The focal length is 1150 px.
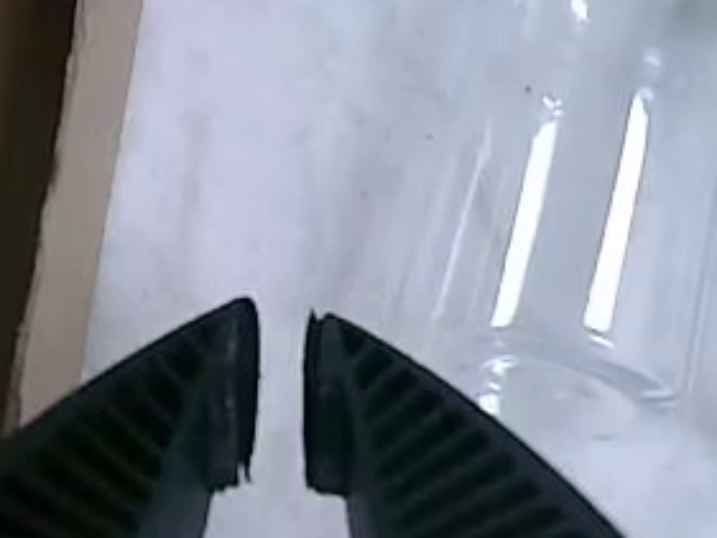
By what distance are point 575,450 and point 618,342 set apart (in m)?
0.019

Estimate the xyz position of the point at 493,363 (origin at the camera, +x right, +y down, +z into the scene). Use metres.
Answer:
(0.022, 0.015, 0.188)

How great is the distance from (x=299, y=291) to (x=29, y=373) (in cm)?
5.7

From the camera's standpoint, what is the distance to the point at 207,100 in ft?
0.655

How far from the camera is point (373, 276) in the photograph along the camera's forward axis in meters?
0.191

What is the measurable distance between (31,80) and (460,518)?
135 millimetres

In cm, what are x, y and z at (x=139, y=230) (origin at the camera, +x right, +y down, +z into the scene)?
(-3.7, -0.6, 19.0)

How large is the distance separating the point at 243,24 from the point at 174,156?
0.029 m

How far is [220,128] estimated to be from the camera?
0.650 ft

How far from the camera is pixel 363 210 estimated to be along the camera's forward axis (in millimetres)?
195

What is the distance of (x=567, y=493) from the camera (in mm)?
102

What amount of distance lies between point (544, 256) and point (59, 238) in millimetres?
83

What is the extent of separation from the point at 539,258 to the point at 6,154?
0.094m

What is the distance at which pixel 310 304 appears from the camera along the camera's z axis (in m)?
0.189

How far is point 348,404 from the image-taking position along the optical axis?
0.115 m

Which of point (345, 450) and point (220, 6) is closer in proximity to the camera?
point (345, 450)

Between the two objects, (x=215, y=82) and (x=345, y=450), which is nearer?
(x=345, y=450)

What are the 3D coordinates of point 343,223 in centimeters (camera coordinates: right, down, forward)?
(-0.3, -0.8, 19.4)

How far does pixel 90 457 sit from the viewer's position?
106mm

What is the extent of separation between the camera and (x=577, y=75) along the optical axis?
0.207m
